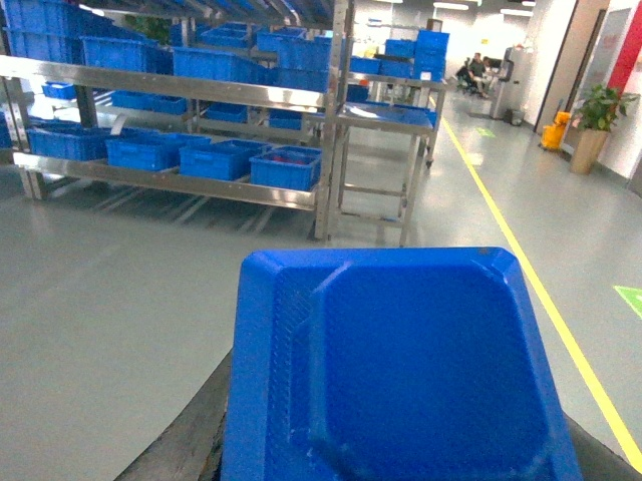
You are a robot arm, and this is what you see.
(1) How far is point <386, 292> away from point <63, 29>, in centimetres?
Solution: ~274.9 cm
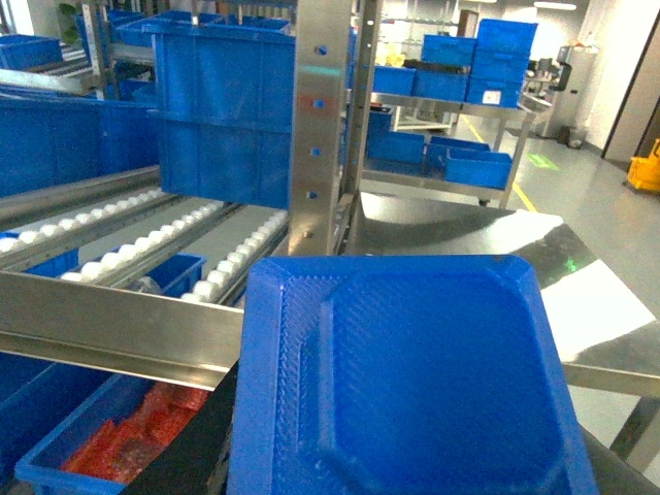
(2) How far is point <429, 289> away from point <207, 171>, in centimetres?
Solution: ~87.0 cm
